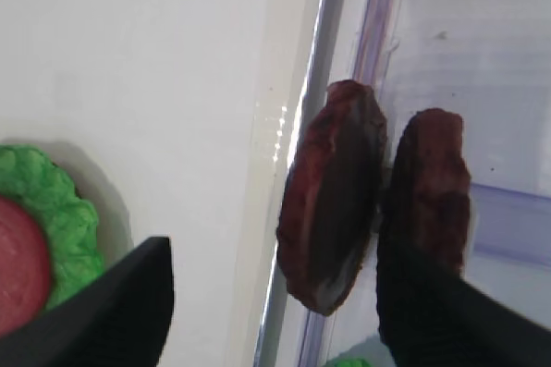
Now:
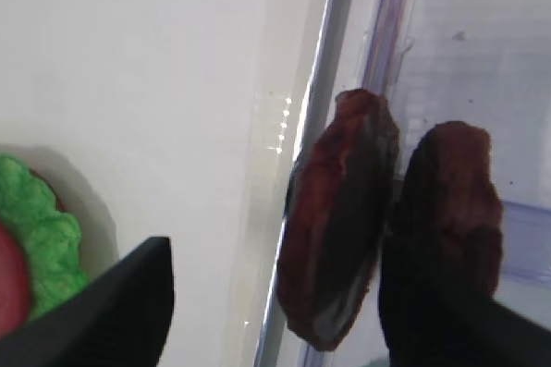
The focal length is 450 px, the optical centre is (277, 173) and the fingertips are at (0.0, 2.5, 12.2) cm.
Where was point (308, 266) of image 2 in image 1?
[303, 229]
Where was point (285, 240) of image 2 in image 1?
[283, 208]
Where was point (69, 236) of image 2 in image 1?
[88, 220]
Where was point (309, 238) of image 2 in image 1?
[304, 204]
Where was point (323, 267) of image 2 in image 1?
[316, 232]
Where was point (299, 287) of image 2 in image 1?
[296, 249]
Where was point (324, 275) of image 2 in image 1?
[317, 240]
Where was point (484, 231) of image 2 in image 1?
[454, 196]
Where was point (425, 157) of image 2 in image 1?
[408, 140]
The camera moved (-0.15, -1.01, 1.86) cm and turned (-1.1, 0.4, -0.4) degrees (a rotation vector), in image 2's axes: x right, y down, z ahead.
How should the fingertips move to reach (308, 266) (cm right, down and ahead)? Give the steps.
Same point in image 1: (303, 229)
Lens distortion: small
Without the rotation = (303, 229) rotated by (1.1, -0.4, 0.4) degrees = (299, 220)
Shift in y = 220 - 266 = -46 px
Pixels from centre = 220 - 173 = 47 px
Depth = (focal length × move down - pixels from centre × move ahead) / shift = (450 × (-1.01) - 47 × 1.86) / (-46) = (-454.5 - 87.42) / (-46) = -541.92 / (-46) = 11.8 cm
Right of the camera = (x - centre x) × depth / focal length = (308 - 277) × 11.8 / 450 = 0.8 cm
Down from the camera = (y - centre y) × depth / focal length = (266 - 173) × 11.8 / 450 = 2.4 cm
From the fingertips = (right, down, depth) - fingertips = (0.8, 2.4, 11.8) - (0.0, 2.5, 12.2) = (0.8, -0.1, -0.4) cm
Between the fingers? yes
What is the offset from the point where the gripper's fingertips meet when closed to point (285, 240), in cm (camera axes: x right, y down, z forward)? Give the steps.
Same point in image 1: (283, 208)
Lens distortion: small
Without the rotation = (283, 208) rotated by (1.1, -0.4, 0.4) degrees = (280, 199)
Shift in y = 199 - 240 = -41 px
Pixels from centre = 199 - 173 = 26 px
Depth = (focal length × move down - pixels from centre × move ahead) / shift = (450 × (-1.01) - 26 × 1.86) / (-41) = (-454.5 - 48.36) / (-41) = -502.86 / (-41) = 12.3 cm
Right of the camera = (x - centre x) × depth / focal length = (285 - 277) × 12.3 / 450 = 0.2 cm
Down from the camera = (y - centre y) × depth / focal length = (240 - 173) × 12.3 / 450 = 1.8 cm
From the fingertips = (right, down, depth) - fingertips = (0.2, 1.8, 12.3) - (0.0, 2.5, 12.2) = (0.2, -0.7, 0.1) cm
Between the fingers? yes
